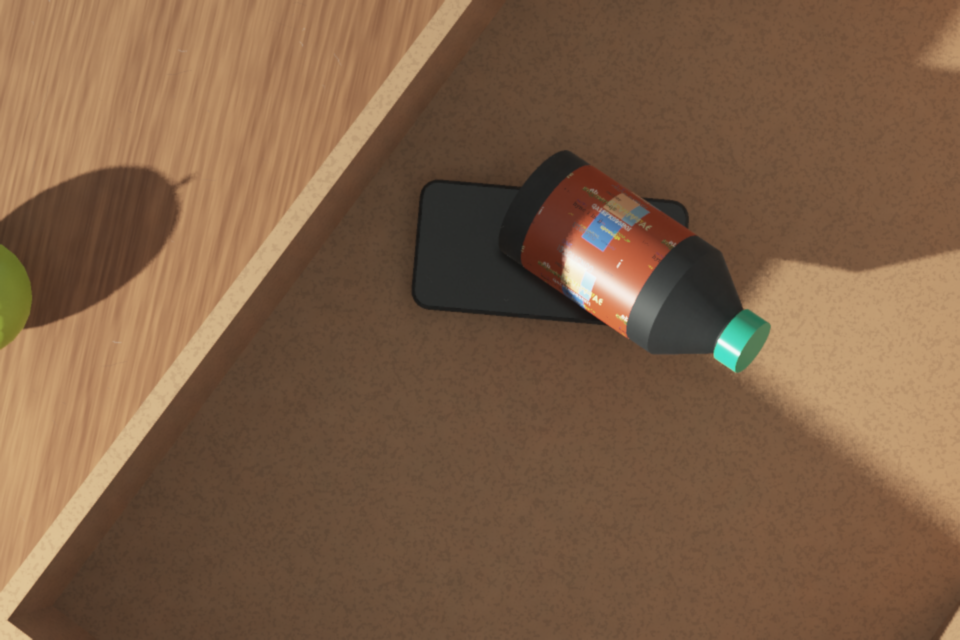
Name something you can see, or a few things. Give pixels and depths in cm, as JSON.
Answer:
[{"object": "bottle", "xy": [629, 264], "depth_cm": 165.9}]

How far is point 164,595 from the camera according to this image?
5.714ft

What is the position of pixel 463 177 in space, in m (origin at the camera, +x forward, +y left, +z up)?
(1.751, 0.009, 0.075)

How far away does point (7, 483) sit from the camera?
1.747m

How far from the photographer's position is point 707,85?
5.752 ft

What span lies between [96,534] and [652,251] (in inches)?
12.55

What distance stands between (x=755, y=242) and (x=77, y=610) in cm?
40.5

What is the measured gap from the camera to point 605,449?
174.5 centimetres

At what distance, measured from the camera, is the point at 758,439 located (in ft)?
5.725

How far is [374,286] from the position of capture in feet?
5.737

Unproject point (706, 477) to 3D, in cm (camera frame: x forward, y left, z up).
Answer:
(174.4, -11.9, -8.3)

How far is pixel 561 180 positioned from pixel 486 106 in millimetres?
91

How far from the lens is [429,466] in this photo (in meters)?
1.745

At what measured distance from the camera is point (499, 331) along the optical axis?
1.748 m

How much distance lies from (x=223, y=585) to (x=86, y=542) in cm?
9.6
